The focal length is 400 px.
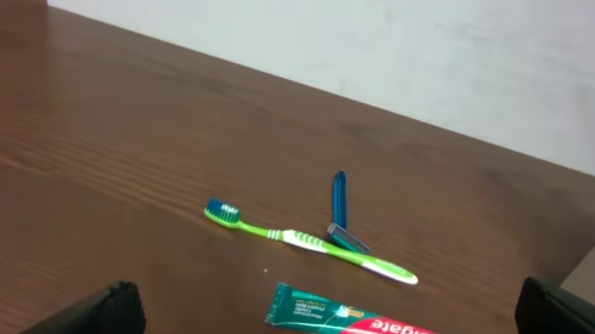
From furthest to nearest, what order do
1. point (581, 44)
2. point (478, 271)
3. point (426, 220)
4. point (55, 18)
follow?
1. point (55, 18)
2. point (581, 44)
3. point (426, 220)
4. point (478, 271)

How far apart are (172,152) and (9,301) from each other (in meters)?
0.190

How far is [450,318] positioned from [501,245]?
133mm

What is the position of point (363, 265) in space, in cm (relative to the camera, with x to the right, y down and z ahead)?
(5.5, 8.1, 32.5)

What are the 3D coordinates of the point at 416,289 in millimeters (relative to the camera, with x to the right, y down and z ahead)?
(99, 101, 321)

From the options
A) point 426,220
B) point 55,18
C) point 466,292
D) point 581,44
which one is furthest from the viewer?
point 55,18

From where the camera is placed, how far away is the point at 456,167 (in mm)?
508

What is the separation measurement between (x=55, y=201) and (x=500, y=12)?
0.543 metres

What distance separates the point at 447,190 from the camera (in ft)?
1.505

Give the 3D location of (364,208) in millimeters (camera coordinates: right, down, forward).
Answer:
(68, 42, 396)

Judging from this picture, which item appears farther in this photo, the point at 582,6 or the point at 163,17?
the point at 163,17

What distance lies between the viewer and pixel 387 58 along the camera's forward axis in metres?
0.566

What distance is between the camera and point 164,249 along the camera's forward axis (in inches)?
11.92

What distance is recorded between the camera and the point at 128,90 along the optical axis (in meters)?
0.488

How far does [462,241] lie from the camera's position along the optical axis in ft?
1.265

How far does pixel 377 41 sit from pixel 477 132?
0.209m

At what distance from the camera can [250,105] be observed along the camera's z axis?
52.4 cm

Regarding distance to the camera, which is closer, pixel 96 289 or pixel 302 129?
pixel 96 289

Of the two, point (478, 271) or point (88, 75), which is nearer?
point (478, 271)

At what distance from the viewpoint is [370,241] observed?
0.357 m

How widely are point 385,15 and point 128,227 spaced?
1.391ft

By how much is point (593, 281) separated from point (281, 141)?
322 mm

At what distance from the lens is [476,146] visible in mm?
574
